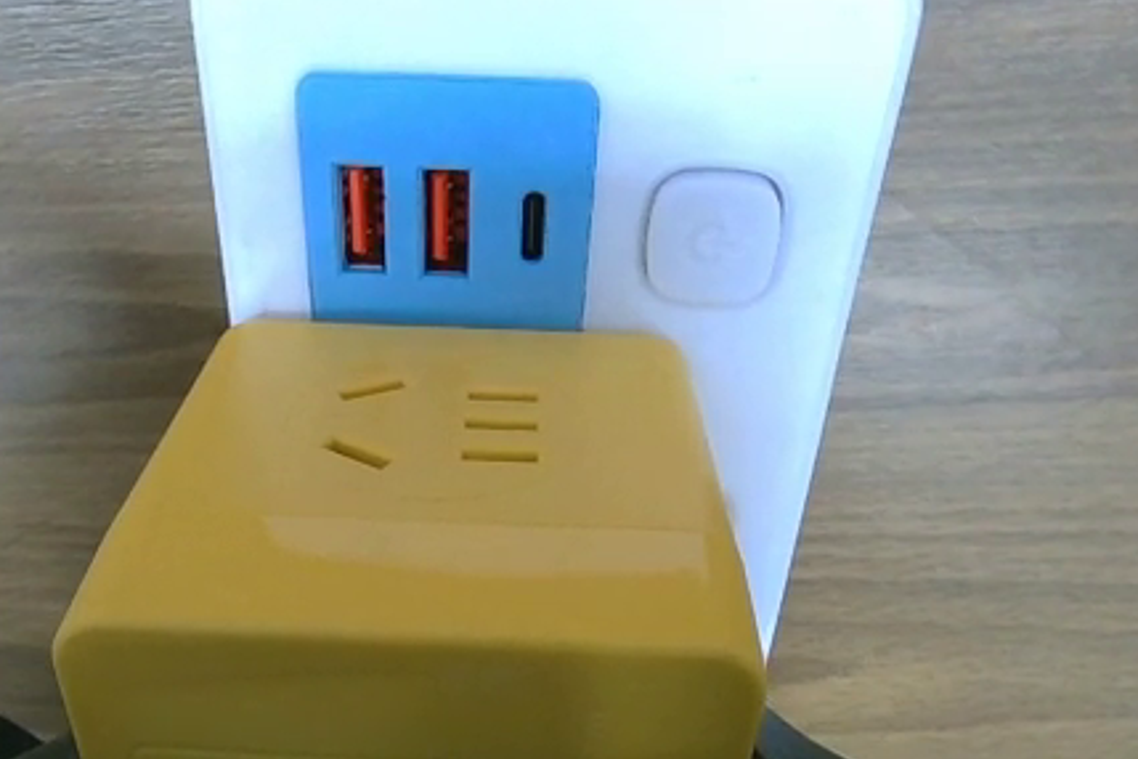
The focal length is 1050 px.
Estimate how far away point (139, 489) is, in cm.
10.0
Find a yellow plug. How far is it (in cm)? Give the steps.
Pixel: (412, 675)
Edges: (56, 665), (763, 693)
Apparent size = √((763 − 56)² + (693 − 665)²) = 708 px
True size ≈ 5.9 cm
Depth = focal length × true size / apparent size = 1050 × 5.9 / 708 = 8.8 cm
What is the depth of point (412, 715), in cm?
8.9
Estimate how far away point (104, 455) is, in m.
0.190
